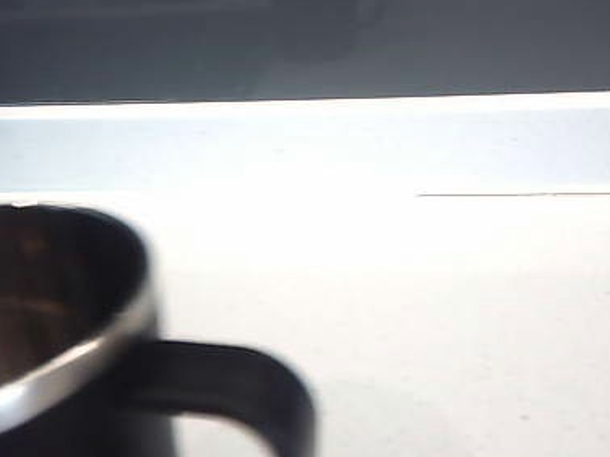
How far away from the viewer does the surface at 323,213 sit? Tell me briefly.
Roughly 42.6 centimetres from the viewpoint.

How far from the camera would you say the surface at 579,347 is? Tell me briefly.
About 29.5 centimetres from the camera.

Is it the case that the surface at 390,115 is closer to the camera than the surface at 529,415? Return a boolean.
false

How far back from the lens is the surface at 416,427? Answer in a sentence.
It's about 26.0 centimetres away.

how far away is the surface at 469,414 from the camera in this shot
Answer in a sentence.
It's roughly 26.4 centimetres from the lens.

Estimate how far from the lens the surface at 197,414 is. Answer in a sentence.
The depth is 13.1 centimetres.

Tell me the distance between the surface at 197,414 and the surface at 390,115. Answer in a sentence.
The distance is about 31.9 centimetres.

